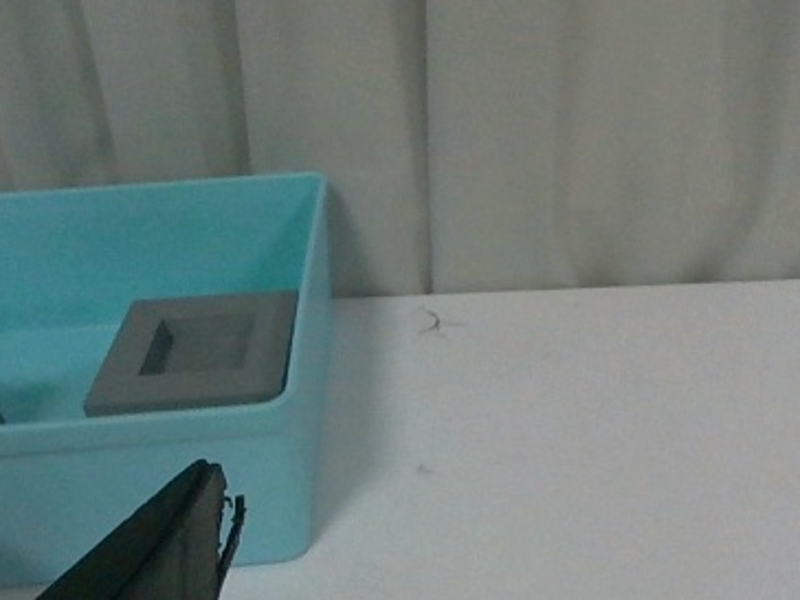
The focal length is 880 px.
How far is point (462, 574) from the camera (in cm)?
41.5
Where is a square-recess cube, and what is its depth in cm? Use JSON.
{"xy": [205, 350], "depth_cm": 44.8}
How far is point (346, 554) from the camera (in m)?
0.427
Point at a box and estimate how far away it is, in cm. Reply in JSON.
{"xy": [45, 482], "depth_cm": 37.3}
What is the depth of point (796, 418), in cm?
50.6
